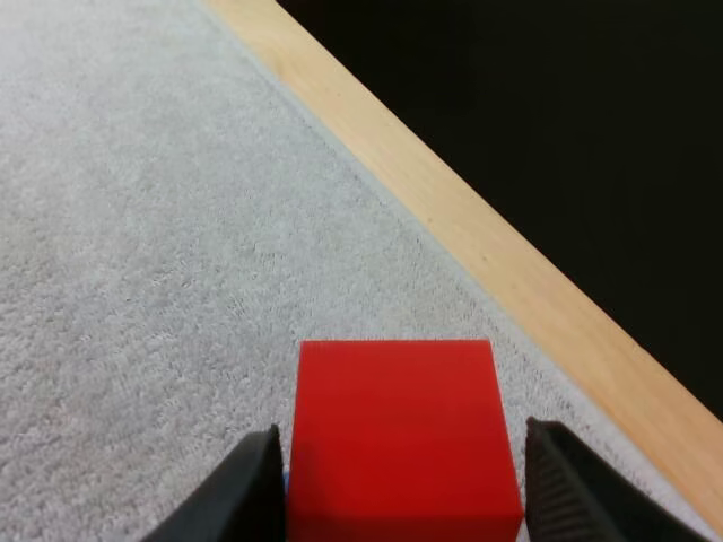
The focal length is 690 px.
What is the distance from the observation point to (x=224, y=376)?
0.746ft

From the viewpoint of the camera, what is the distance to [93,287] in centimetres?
25.7

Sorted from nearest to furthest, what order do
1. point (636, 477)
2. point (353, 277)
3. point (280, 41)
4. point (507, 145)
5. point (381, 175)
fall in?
point (636, 477) < point (353, 277) < point (381, 175) < point (507, 145) < point (280, 41)

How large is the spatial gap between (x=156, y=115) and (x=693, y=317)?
261 millimetres

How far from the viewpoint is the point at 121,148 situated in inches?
12.67

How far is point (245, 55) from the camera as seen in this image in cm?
38.5

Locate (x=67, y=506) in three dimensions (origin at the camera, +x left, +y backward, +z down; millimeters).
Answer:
(85, -196, 63)

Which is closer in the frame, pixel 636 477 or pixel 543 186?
pixel 636 477

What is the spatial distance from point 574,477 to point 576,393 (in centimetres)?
13.8

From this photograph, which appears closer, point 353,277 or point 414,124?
point 353,277

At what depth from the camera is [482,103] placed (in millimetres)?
368

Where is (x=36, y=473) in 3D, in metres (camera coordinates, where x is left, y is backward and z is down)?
(0.097, -0.203, 0.056)

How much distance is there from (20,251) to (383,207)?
0.476 feet

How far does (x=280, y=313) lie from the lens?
0.810 ft

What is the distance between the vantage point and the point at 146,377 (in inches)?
8.94

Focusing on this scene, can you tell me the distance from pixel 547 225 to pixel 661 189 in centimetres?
6.2

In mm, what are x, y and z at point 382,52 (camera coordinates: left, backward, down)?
(-7, -400, -133)

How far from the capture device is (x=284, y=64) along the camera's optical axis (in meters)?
0.38

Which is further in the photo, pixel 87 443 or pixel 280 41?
pixel 280 41

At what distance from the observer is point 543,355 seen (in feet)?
0.77

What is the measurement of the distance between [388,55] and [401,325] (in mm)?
213

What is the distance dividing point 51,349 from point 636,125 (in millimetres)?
292

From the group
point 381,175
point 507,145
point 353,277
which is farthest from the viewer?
point 507,145
